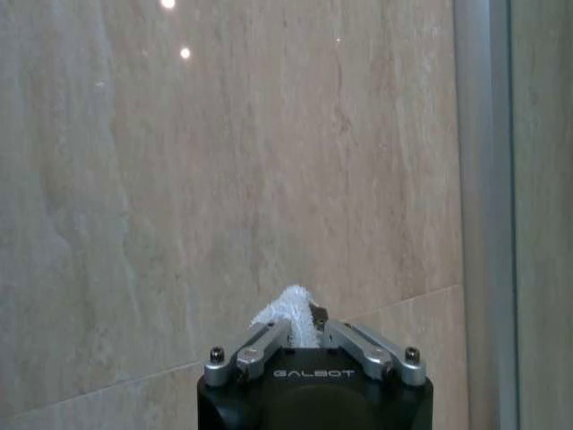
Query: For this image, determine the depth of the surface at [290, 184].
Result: 26.9 cm.
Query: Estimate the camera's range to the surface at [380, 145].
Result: I'd estimate 28.5 cm.
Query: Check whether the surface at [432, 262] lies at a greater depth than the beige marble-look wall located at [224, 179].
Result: yes
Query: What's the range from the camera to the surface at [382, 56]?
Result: 27.9 cm.
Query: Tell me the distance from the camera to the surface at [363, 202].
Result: About 28.6 cm from the camera.
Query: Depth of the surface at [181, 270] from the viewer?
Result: Somewhere near 25.5 cm.
